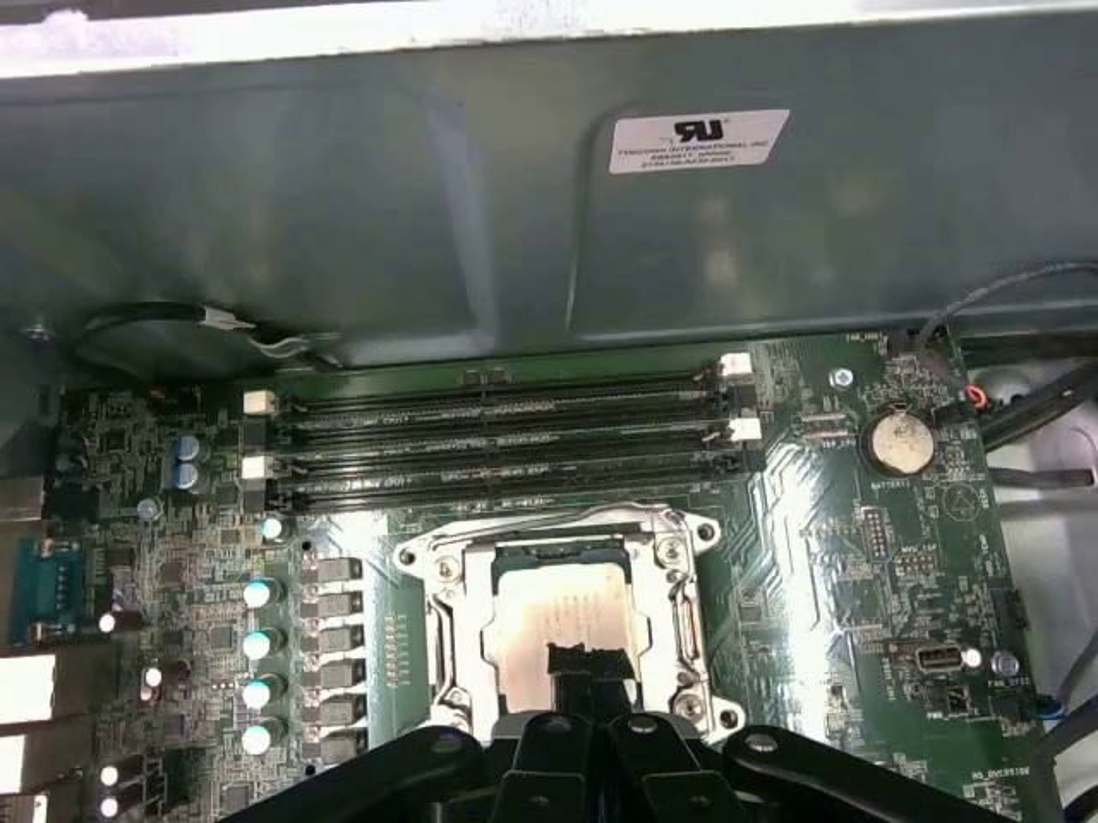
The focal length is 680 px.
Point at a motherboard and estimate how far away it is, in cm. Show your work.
Pixel: (249, 535)
Endpoints: (14, 579), (1009, 575)
Size in pixels = sqrt((1009 - 14)**2 + (579 - 575)**2) = 995 px
Physical size ~ 31.1 cm
Distance from the camera = focal length * physical size / size in pixels = 680 * 31.1 / 995 = 21.3 cm
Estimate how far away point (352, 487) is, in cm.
22.0
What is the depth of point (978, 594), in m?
0.216
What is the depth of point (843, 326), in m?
0.231
